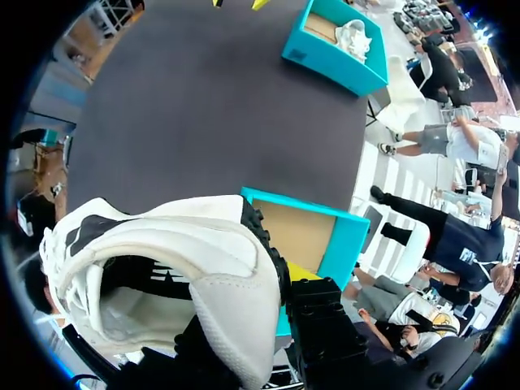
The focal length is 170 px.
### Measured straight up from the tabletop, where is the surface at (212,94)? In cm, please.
0.0

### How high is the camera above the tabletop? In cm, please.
42.1

